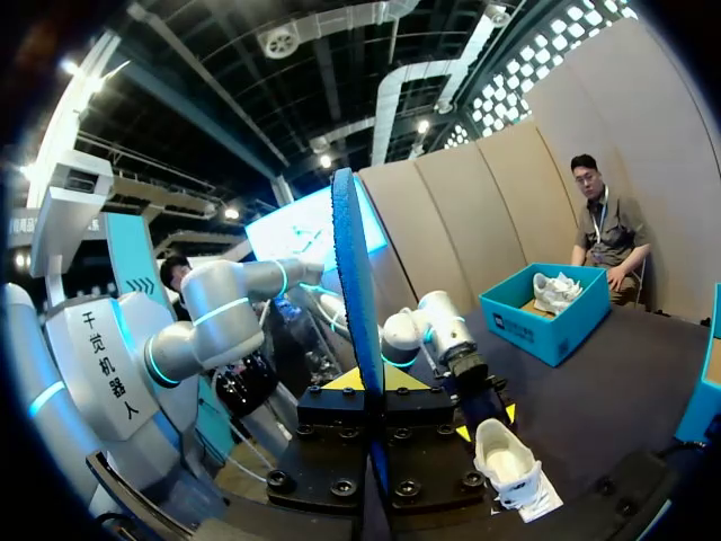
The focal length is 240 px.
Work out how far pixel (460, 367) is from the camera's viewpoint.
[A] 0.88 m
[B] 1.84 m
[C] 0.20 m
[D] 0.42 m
[D]

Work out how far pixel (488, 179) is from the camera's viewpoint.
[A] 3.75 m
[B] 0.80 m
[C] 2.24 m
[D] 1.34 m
[C]

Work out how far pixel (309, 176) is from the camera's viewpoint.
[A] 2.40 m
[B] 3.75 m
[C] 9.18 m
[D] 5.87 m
[D]

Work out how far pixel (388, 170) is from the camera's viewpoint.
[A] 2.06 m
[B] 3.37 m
[A]

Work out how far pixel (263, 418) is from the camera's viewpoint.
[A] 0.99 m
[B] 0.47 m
[A]

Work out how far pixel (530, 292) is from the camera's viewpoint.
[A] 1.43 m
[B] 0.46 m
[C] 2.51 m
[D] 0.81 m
[D]

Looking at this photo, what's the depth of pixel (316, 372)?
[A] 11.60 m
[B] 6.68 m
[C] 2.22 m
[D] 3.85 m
[C]

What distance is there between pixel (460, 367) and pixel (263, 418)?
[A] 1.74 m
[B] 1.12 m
[B]

